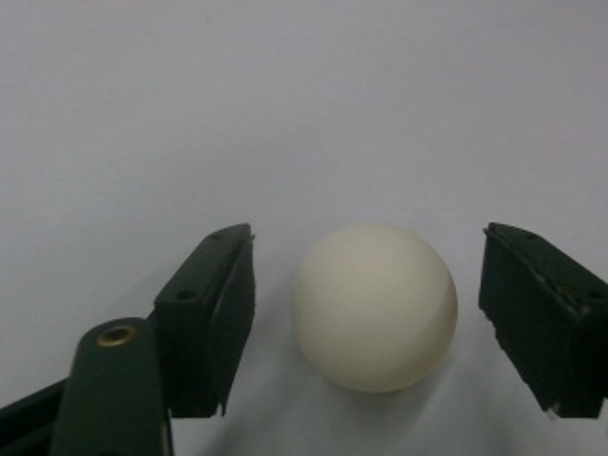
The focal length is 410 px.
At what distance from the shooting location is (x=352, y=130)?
16.8 cm

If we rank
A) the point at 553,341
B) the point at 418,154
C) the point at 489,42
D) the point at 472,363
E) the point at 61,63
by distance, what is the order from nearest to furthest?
1. the point at 553,341
2. the point at 472,363
3. the point at 418,154
4. the point at 61,63
5. the point at 489,42

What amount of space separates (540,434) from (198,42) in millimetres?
205

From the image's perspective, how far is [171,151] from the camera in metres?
0.16

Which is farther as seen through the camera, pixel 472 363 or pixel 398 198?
pixel 398 198

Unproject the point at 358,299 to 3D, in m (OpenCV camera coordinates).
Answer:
(0.011, 0.014, 0.083)

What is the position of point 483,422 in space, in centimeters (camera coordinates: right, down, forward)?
(4.6, 5.0, 10.3)

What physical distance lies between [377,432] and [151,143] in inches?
4.91

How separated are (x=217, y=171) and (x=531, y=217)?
0.12 meters

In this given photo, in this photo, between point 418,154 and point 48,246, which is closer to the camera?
point 48,246

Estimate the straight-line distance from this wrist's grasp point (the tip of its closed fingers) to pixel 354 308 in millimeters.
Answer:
32

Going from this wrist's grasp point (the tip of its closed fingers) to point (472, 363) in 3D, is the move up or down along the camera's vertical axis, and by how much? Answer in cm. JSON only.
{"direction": "down", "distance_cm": 3.0}

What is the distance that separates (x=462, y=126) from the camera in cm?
17.3

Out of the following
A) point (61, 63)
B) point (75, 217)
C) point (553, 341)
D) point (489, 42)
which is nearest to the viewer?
point (553, 341)

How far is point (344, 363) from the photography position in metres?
0.09

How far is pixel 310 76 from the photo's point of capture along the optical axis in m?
0.19

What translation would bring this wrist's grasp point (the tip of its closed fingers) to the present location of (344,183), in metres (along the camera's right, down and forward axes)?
(-0.001, -0.024, 0.038)

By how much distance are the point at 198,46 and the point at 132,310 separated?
0.444ft

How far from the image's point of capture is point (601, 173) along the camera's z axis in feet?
0.53

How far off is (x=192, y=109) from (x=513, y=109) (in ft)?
0.46

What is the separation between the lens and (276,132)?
0.17 meters

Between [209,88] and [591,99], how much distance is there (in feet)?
0.59

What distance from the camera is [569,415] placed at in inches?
2.66

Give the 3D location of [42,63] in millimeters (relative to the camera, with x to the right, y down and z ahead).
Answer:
(-112, -71, 183)

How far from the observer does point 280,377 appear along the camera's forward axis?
108 millimetres

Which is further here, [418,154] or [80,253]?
[418,154]

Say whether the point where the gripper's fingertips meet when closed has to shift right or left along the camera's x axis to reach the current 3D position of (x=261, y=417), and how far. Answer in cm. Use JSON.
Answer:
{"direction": "left", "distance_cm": 2.6}
